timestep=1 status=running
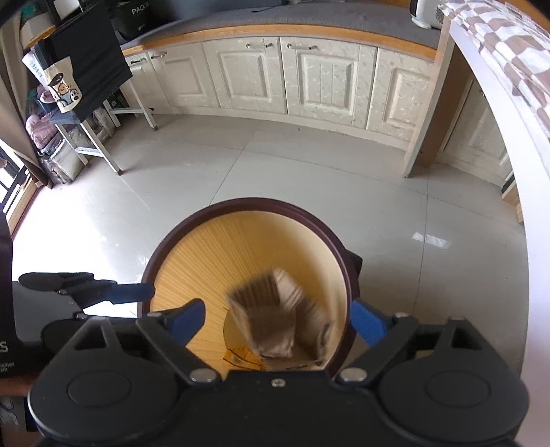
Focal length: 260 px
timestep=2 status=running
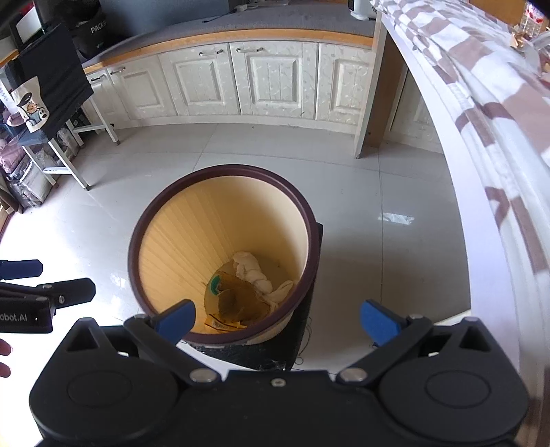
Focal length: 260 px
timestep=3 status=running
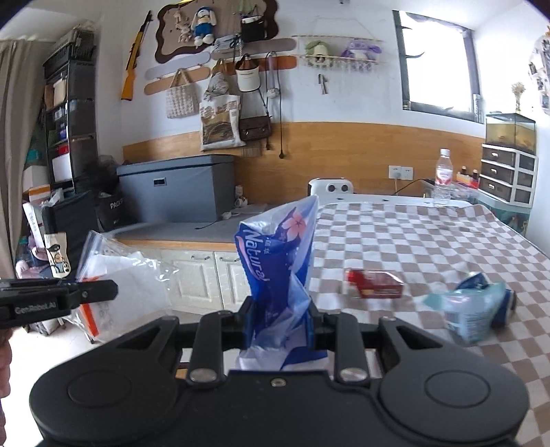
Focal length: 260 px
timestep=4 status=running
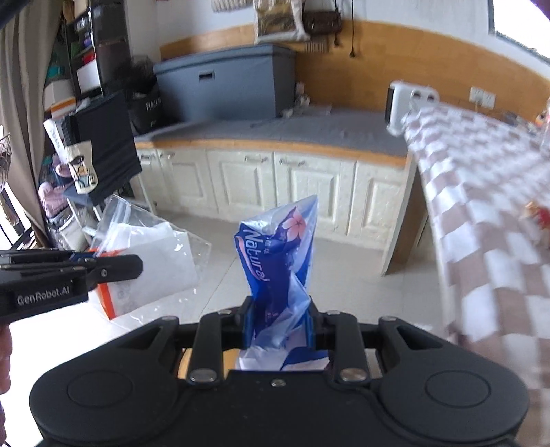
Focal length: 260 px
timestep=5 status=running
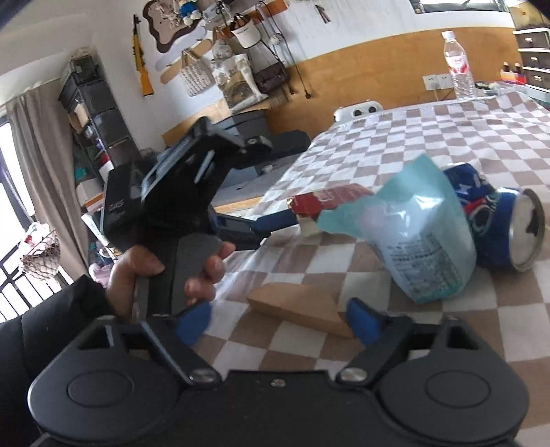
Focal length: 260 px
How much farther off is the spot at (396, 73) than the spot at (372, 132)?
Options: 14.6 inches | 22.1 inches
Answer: 22.1 inches
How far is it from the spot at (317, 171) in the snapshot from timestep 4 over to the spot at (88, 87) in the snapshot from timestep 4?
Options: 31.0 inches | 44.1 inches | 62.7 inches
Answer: 62.7 inches
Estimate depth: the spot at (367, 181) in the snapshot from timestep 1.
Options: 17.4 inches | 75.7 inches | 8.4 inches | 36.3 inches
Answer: 36.3 inches
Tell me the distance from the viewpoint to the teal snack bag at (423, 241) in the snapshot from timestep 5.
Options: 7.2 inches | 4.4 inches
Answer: 4.4 inches
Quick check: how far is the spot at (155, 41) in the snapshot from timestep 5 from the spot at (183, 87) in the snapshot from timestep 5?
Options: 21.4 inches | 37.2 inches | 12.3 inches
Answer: 21.4 inches
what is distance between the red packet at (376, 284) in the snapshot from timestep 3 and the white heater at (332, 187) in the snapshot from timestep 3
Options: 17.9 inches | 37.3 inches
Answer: 37.3 inches
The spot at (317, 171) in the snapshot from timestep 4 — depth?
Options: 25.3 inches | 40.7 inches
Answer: 40.7 inches
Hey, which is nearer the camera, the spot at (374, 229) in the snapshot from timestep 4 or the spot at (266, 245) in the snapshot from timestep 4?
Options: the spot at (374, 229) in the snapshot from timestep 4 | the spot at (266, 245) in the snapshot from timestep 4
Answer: the spot at (266, 245) in the snapshot from timestep 4
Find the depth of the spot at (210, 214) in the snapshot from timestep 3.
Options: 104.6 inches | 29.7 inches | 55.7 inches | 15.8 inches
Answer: 55.7 inches
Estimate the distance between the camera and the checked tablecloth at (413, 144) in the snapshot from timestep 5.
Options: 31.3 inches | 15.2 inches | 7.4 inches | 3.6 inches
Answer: 15.2 inches
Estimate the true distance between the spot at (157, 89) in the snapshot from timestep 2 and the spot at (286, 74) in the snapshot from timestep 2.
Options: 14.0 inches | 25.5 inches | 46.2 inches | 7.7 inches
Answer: 25.5 inches
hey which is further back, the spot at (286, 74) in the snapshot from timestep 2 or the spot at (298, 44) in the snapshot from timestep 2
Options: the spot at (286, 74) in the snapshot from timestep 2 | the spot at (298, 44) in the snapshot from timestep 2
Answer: the spot at (286, 74) in the snapshot from timestep 2
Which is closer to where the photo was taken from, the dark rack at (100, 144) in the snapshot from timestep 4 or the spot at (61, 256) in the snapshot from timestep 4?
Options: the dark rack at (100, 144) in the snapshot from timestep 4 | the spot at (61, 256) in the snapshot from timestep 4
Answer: the spot at (61, 256) in the snapshot from timestep 4
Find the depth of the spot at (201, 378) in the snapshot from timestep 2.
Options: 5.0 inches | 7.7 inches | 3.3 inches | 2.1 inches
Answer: 2.1 inches
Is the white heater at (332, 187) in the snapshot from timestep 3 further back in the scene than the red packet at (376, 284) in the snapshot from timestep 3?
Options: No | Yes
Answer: Yes
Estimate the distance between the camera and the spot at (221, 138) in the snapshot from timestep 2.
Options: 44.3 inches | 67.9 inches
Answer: 44.3 inches
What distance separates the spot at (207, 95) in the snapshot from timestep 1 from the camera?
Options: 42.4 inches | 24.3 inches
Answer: 42.4 inches
